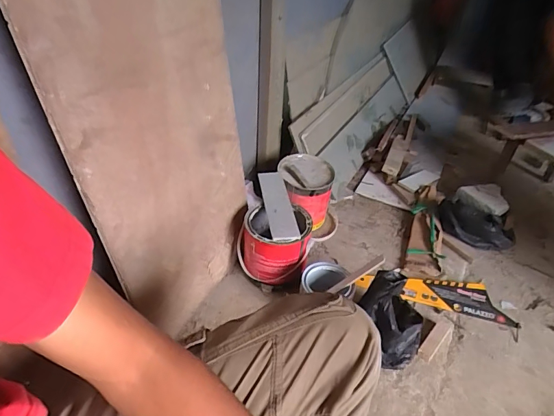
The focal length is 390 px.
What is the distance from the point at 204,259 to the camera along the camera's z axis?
0.846 metres

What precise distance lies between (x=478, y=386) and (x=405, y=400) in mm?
154

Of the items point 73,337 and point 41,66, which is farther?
point 41,66

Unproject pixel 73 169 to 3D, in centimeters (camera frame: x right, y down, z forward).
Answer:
(-26.7, -5.0, 51.7)

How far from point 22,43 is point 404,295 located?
2.778 ft

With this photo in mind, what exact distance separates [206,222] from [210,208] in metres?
0.030

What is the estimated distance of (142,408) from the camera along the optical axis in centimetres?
32.4

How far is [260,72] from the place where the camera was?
3.265 ft

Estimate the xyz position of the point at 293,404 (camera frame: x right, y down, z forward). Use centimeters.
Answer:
(1.7, 19.5, 39.2)

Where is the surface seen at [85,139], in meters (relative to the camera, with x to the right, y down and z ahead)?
(-0.255, -0.092, 0.523)

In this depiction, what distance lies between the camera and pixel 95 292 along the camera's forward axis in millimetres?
307

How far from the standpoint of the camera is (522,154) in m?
1.446

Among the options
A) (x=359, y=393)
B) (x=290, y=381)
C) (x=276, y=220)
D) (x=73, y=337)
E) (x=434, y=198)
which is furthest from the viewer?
(x=434, y=198)

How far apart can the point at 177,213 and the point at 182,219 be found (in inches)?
0.95

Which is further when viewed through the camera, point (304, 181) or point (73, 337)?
point (304, 181)

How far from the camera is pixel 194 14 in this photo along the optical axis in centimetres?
64.3

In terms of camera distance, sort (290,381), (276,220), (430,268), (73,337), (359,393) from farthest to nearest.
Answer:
(430,268) → (276,220) → (359,393) → (290,381) → (73,337)

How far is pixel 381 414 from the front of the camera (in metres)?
0.706

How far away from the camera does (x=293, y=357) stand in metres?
0.406

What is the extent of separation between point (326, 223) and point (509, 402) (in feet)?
1.877

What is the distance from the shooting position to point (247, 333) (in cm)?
42.1

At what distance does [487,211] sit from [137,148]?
3.139 feet
